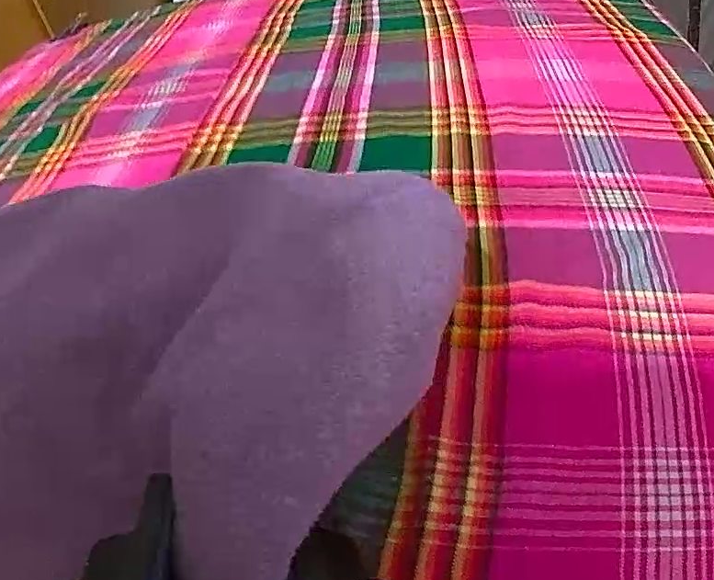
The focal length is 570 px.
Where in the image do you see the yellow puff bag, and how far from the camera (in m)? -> not in view
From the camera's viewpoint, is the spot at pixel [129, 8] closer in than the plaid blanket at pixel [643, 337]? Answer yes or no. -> no
